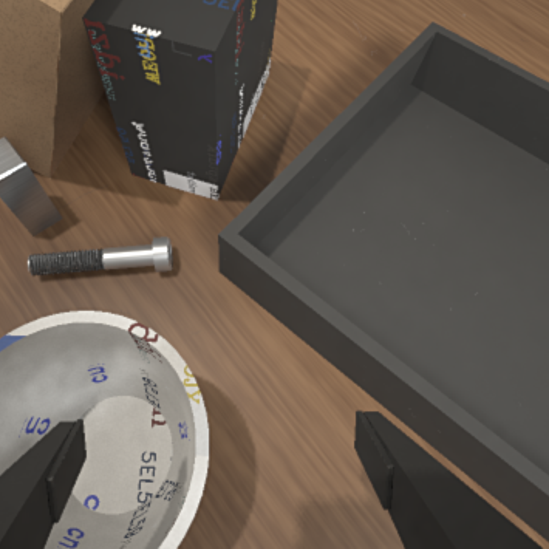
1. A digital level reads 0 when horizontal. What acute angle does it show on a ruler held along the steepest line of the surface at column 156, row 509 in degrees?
72
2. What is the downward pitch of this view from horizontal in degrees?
67
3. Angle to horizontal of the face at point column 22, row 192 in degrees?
90
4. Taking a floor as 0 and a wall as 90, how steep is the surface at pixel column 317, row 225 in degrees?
0
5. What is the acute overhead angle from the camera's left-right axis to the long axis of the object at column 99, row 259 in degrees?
8
